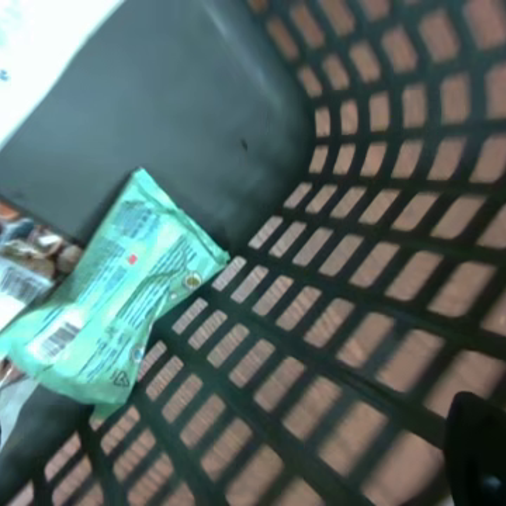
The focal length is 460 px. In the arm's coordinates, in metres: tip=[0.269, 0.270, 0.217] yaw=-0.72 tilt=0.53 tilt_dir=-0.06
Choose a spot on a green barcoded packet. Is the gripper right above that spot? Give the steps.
Green barcoded packet: pixel (121, 287)
Where the gripper would land: (79, 273)
Gap right in the image: about 0.021 m
Gap up in the image: about -0.008 m
Image right, in the arm's axes = (cos(yaw), sin(yaw)) = (cos(-0.72), sin(-0.72)) = (0.752, -0.659)
Image up, in the arm's axes = (-sin(yaw), cos(yaw)) = (0.659, 0.752)
Move = gap right * image right + gap up * image up = 0.021 * (0.752, -0.659) + (-0.008) * (0.659, 0.752) = (0.011, -0.020) m
Target = tip + move = (0.269, 0.270) + (0.011, -0.020) = (0.280, 0.250) m
Distance to move = sqrt(0.011^2 + (-0.020)^2) = 0.023 m
Lined up (within 0.02 m)? 0.023 >= 0.02, so no
